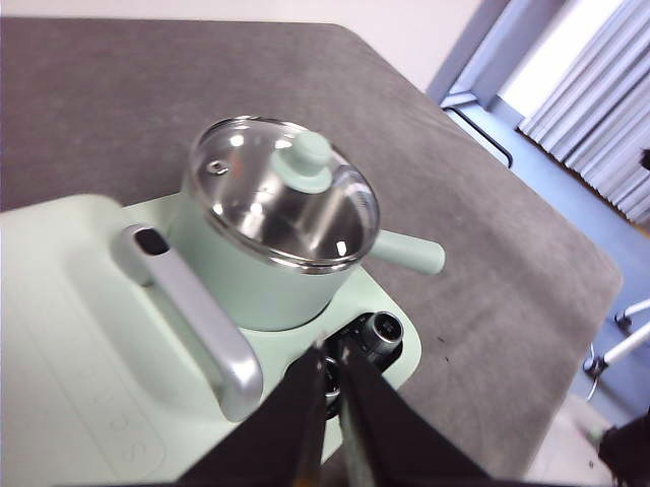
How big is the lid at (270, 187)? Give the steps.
Actual size ≈ 15.1 cm
Endpoints: (192, 152), (376, 234)
Size in the image = √((376 - 192)² + (234 - 152)²) = 201 px
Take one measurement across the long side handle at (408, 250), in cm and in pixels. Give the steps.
Actual size ≈ 2.9 cm
Endpoints: (404, 266), (413, 237)
Size in the image = √((413 - 404)² + (266 - 237)²) = 30 px
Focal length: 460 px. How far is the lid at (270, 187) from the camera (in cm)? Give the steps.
Depth = focal length · actual size / size in the image = 460 · 15.1 / 201 = 34.6 cm
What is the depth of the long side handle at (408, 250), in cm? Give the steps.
Depth = focal length · actual size / size in the image = 460 · 2.9 / 30 = 44.5 cm
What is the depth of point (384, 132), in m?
0.800
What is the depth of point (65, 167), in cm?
46.4
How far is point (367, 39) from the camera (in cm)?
119.5
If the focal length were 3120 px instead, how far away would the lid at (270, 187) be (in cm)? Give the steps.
Depth = focal length · actual size / size in the image = 3120 · 15.1 / 201 = 234.4 cm
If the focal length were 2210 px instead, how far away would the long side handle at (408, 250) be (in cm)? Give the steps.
Depth = focal length · actual size / size in the image = 2210 · 2.9 / 30 = 213.6 cm
